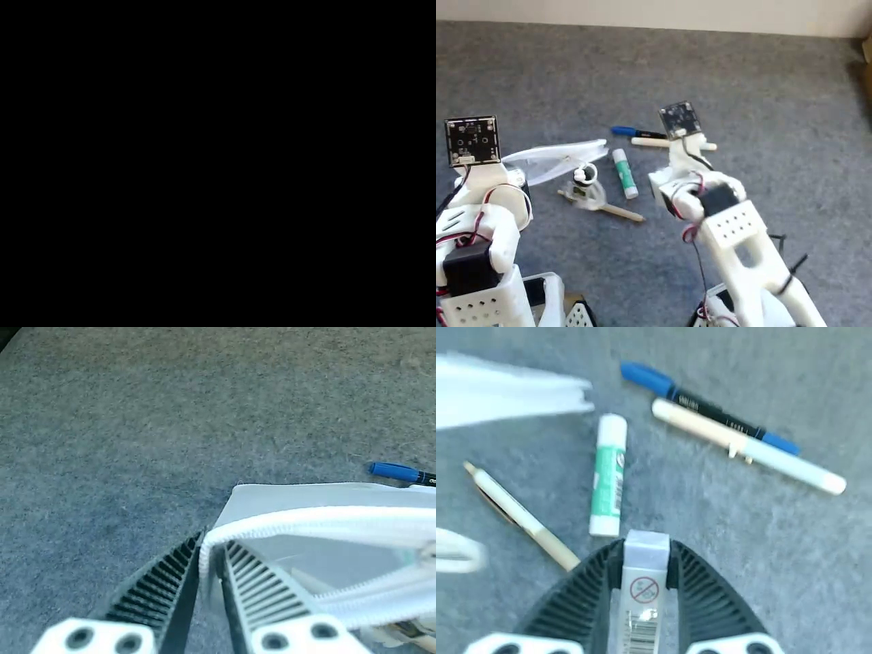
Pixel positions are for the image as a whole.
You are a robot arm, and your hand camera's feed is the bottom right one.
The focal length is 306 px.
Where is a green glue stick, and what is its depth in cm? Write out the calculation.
Pixel: (606, 473)
Opposite edges: (603, 535), (613, 415)
Apparent size = √((613 − 603)² + (535 − 415)²) = 120 px
Actual size ≈ 8.3 cm
Depth = focal length × actual size / apparent size = 306 × 8.3 / 120 = 21.2 cm
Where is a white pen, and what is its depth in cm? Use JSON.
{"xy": [749, 446], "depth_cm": 21.2}
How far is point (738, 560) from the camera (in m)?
0.205
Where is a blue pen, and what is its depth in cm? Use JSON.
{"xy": [708, 409], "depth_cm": 21.8}
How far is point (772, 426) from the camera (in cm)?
22.2
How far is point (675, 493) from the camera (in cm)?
21.6
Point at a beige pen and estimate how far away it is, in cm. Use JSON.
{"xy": [520, 518], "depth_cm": 21.0}
